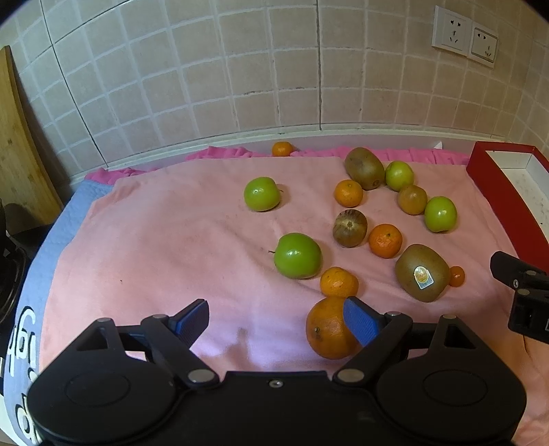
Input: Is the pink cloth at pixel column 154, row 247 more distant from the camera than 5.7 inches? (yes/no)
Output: Yes.
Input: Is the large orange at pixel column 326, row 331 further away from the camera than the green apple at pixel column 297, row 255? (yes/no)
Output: No.
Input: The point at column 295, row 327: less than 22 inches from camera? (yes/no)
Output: Yes.
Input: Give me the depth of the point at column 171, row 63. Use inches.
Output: Around 12.6 inches.
